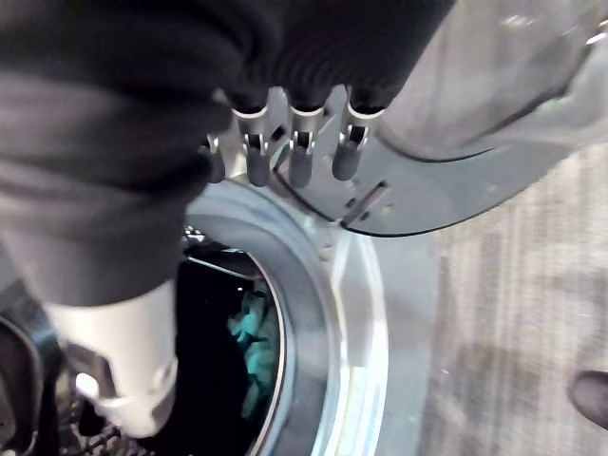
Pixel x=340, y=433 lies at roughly 29.5cm from the camera.
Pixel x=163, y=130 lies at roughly 5.0cm from the camera.
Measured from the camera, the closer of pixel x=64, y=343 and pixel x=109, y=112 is pixel x=109, y=112.
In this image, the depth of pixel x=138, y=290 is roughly 6.2cm.
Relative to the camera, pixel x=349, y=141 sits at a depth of 14.2cm.
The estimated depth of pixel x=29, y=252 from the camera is 5.2cm.
